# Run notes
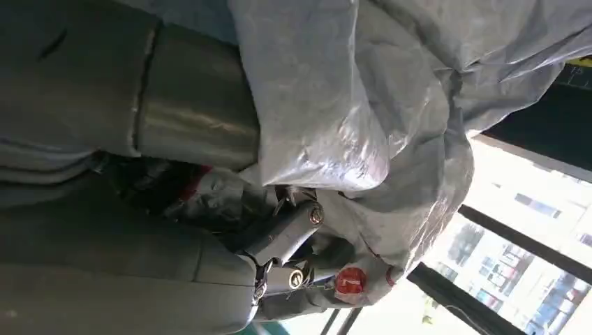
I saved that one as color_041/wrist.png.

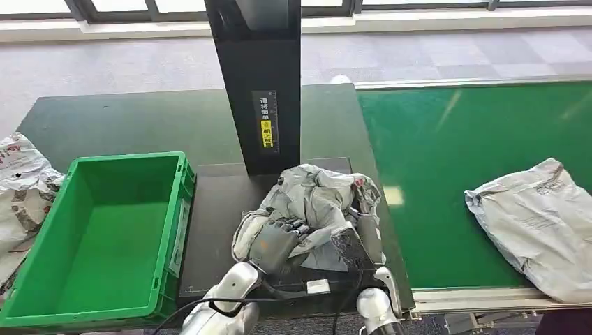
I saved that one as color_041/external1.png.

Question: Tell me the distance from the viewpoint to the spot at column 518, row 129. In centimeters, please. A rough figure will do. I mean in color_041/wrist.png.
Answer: It's roughly 21 centimetres from the lens.

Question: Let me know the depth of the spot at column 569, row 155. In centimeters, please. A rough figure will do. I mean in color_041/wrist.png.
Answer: Looks like 19 centimetres.

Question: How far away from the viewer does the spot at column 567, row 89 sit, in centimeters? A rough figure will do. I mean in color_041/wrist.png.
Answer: About 20 centimetres from the camera.

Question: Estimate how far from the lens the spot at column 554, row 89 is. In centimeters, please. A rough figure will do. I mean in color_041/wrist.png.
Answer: The camera is 20 centimetres from the spot at column 554, row 89.

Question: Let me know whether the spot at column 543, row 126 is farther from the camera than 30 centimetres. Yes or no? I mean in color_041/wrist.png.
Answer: No

